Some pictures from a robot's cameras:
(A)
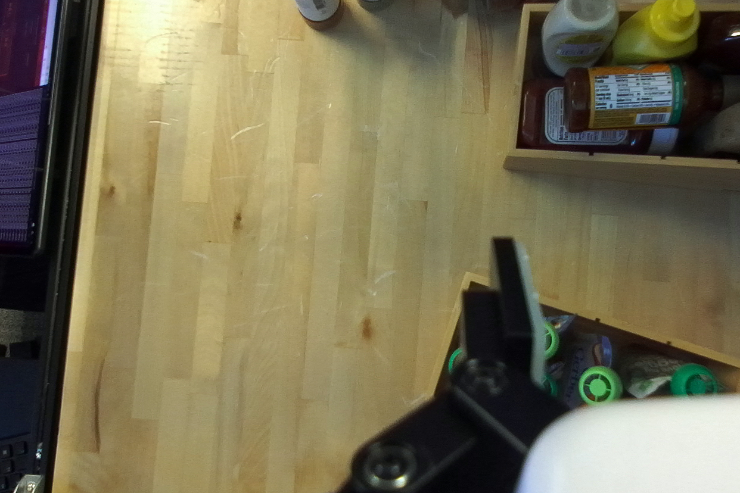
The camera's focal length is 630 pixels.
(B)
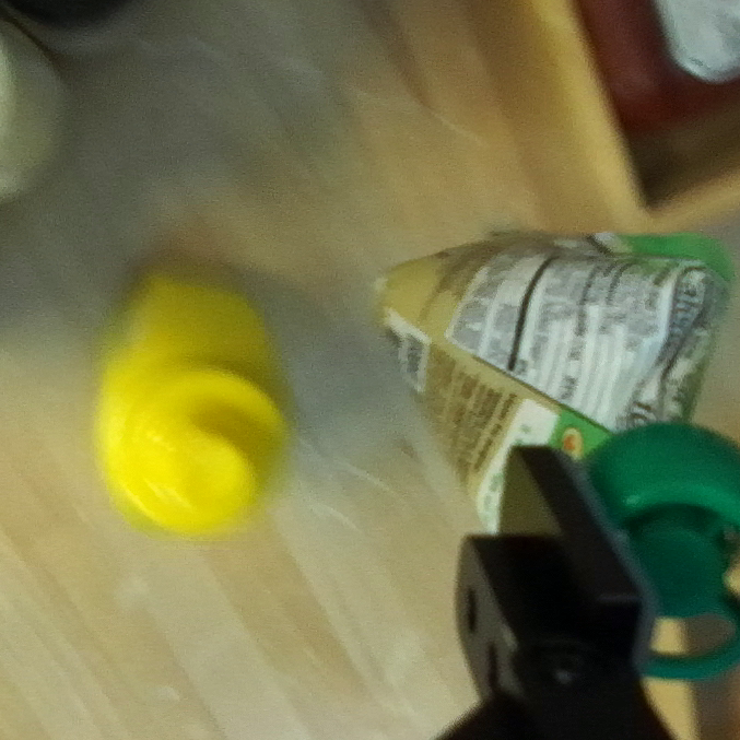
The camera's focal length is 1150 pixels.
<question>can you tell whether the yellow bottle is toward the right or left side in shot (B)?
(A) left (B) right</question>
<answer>A</answer>
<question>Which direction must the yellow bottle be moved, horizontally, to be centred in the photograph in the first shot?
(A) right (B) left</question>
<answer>B</answer>
